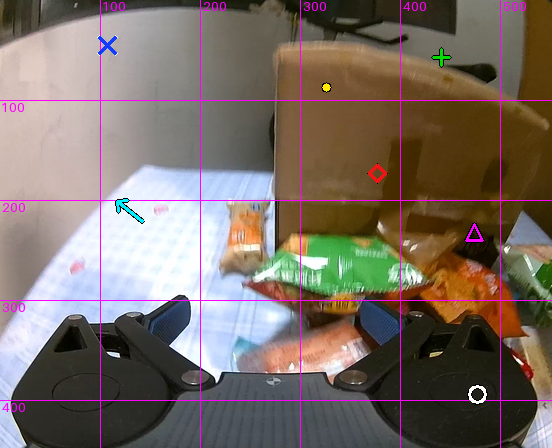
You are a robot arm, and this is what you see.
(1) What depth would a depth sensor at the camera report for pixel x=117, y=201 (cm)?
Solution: 42 centimeters.
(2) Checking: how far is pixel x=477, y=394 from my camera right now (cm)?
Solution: 4 centimeters.
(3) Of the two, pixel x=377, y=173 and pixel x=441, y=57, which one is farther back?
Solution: Pixel x=441, y=57.
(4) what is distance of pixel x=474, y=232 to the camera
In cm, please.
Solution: 26 centimeters.
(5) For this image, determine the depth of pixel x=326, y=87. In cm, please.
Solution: 21 centimeters.
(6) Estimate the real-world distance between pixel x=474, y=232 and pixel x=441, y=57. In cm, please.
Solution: 116 centimeters.
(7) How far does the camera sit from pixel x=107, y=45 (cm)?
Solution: 68 centimeters.
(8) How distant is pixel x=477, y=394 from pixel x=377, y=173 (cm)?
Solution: 23 centimeters.
